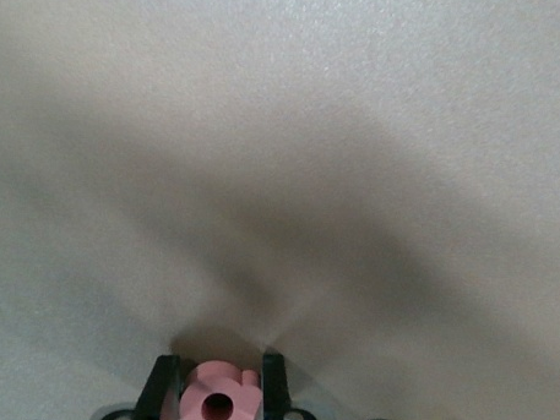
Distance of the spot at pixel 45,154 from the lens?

About 13.7 cm

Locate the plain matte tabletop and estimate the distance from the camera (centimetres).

245,90, 13.1 cm

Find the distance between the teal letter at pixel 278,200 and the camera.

This photo doesn't show any teal letter.

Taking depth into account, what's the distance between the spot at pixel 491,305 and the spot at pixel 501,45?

About 7.5 cm

